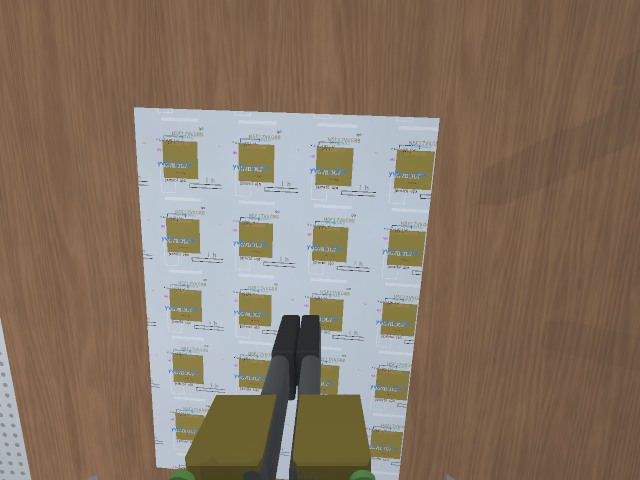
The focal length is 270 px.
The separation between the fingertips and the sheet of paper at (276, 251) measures 4 in.
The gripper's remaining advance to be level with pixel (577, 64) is 3 in.
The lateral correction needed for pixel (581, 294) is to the right.
